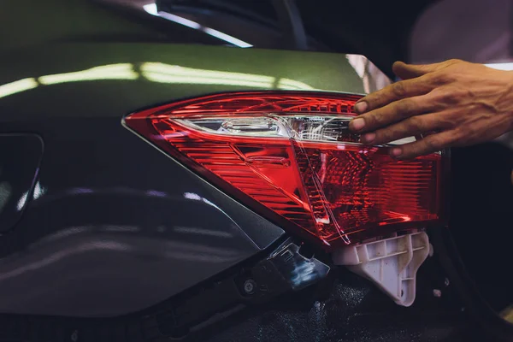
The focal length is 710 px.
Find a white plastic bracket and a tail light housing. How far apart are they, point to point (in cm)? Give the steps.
White plastic bracket: at (388, 263), depth ≈ 99.6 cm
Tail light housing: at (297, 163), depth ≈ 93.7 cm
Offset across the image ≈ 19.2 cm
Depth offset = 99.6 - 93.7 = 5.9 cm
Total distance = √(offset across the image² + depth offset²) = √(19.2² + 5.9²) = 20.1 cm
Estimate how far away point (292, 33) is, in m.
1.234
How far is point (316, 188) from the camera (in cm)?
94.1
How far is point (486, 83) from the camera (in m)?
1.067
